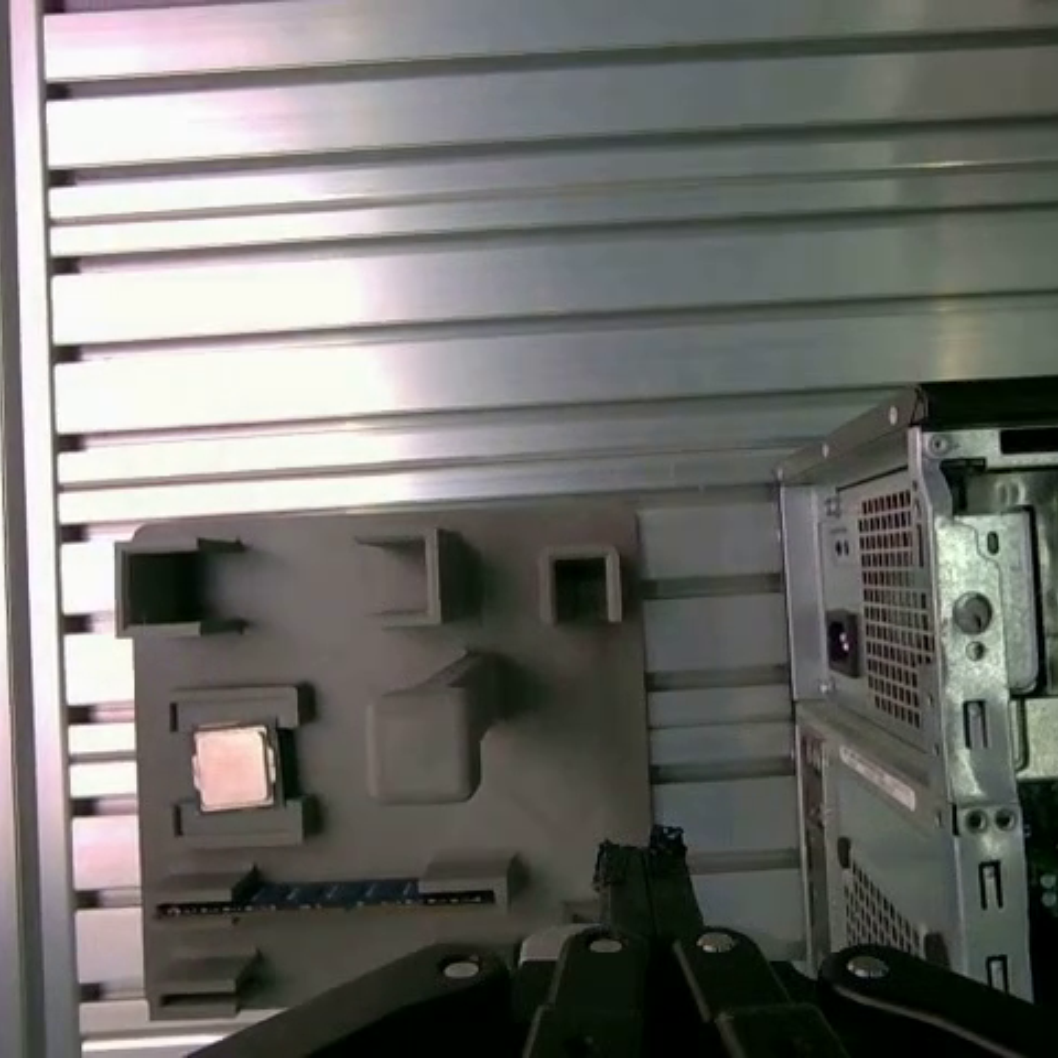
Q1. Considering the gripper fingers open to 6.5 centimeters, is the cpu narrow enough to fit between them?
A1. yep

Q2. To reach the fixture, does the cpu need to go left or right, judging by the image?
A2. right

